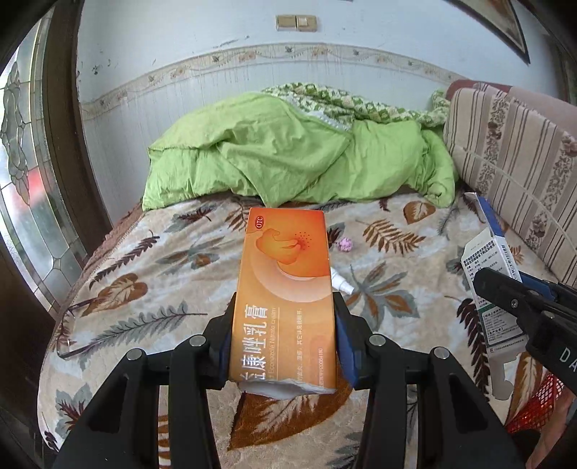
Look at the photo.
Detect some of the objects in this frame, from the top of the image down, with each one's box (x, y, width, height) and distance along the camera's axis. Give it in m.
- green blanket: [142, 83, 313, 127], 0.575 m
- small pink flower: [337, 237, 15, 15], 0.432 m
- white tube: [330, 267, 24, 28], 0.352 m

